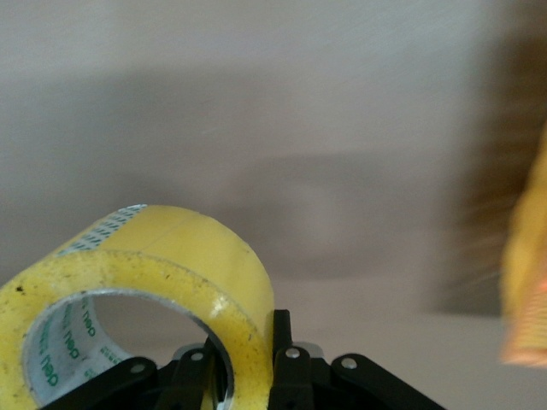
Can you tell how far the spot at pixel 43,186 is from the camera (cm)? I'd say 26.5 centimeters.
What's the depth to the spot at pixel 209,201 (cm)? I'd estimate 26.8 centimeters.
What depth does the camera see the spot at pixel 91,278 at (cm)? It's roughly 10.9 centimeters from the lens.
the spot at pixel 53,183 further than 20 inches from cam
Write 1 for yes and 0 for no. 0
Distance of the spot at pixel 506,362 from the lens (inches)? About 12.8 inches from the camera.
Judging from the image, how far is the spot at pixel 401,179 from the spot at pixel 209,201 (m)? It's about 0.153 meters.
